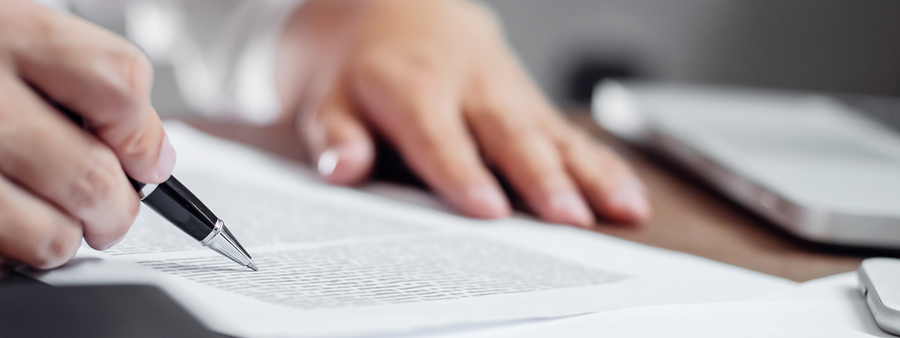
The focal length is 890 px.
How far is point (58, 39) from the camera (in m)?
0.304
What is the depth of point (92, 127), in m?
0.318
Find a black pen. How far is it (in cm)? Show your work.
Pixel: (185, 212)
Edge pixels: (48, 100), (258, 269)
Apparent span = √((258 - 48)² + (269 - 100)²) = 270 px
True span ≈ 10.5 cm
Depth = focal length × true span / apparent span = 890 × 10.5 / 270 = 34.6 cm
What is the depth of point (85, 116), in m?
0.312
